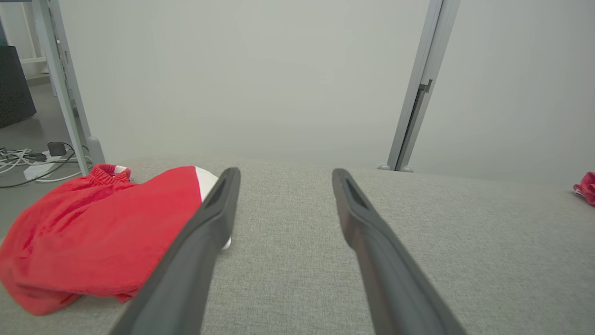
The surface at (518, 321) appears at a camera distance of 20.4 centimetres.
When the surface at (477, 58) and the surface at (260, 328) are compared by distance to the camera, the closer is the surface at (260, 328).
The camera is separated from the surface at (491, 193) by 39.6 centimetres.
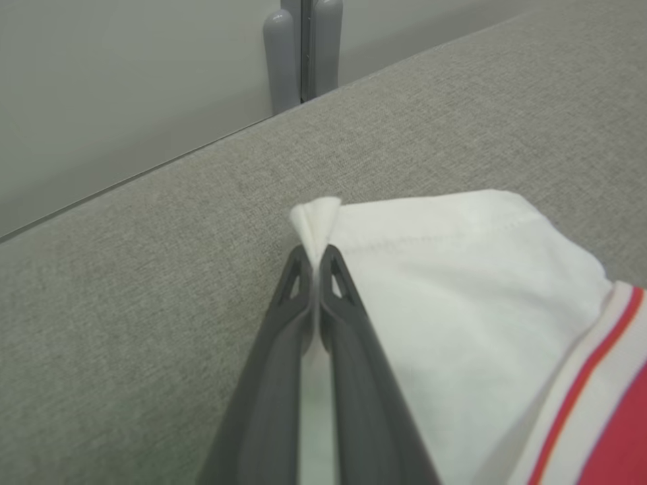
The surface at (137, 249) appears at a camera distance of 13.0 centimetres.
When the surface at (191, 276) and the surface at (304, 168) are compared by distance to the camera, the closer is the surface at (191, 276).
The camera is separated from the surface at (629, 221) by 13.3 centimetres.
